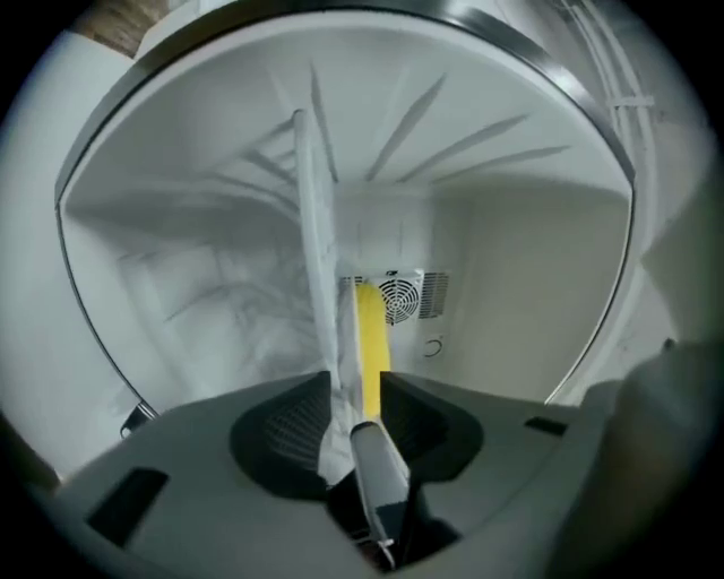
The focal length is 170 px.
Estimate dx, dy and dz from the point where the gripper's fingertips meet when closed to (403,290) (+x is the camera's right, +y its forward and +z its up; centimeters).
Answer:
(5.8, 15.6, 5.4)

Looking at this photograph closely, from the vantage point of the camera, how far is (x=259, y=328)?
27.6 cm

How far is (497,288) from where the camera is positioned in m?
0.206

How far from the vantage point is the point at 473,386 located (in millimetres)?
246

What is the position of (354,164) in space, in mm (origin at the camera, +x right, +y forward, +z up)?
(-6, 123, 105)

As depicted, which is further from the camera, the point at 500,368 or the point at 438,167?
the point at 500,368

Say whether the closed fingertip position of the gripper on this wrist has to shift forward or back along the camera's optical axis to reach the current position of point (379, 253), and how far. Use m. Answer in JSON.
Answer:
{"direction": "forward", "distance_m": 0.136}

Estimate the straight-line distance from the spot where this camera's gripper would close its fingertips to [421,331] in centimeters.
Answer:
22.9

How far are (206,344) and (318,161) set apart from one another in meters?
0.233

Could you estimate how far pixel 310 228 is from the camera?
0.067 metres

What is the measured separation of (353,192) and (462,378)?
0.367 metres

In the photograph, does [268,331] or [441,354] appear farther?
[441,354]

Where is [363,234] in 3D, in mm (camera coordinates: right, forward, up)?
(3, 233, 78)

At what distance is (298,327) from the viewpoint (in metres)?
0.287

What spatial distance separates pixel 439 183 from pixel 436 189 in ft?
0.086

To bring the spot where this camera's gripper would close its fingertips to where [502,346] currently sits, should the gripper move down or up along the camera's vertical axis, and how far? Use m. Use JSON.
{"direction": "down", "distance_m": 0.027}

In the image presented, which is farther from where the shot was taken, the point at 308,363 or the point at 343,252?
the point at 308,363

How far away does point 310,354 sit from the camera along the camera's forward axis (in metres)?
0.314

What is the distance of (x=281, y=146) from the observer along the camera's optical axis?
0.074 meters

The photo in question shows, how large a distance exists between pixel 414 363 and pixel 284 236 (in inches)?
13.59

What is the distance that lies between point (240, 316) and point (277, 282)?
8.5 cm

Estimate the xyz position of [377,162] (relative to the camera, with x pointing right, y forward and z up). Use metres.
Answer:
(0.013, 0.117, 0.103)

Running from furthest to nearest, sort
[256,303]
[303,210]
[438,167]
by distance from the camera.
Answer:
[256,303] > [438,167] > [303,210]

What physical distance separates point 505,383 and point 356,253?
11.38 inches

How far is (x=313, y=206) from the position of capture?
0.214ft

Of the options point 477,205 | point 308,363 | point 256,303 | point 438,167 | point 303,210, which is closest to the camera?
point 303,210

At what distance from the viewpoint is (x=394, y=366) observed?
34.1 cm
